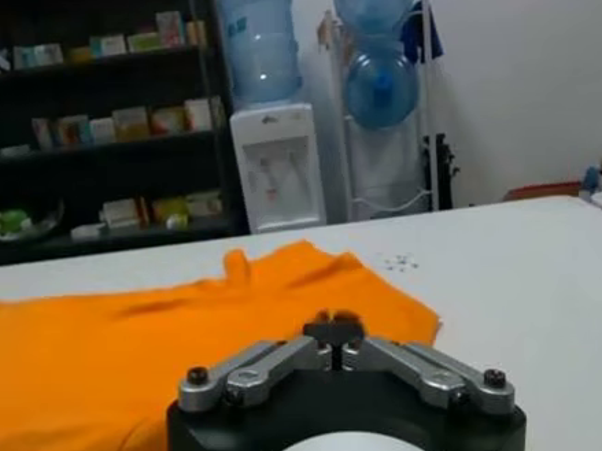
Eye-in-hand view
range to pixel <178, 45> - 5.6 feet
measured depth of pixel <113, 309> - 1.7 feet
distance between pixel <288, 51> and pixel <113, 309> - 4.3 feet
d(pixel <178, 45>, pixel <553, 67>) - 5.0 feet
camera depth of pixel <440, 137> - 6.0 feet
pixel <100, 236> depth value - 6.2 feet
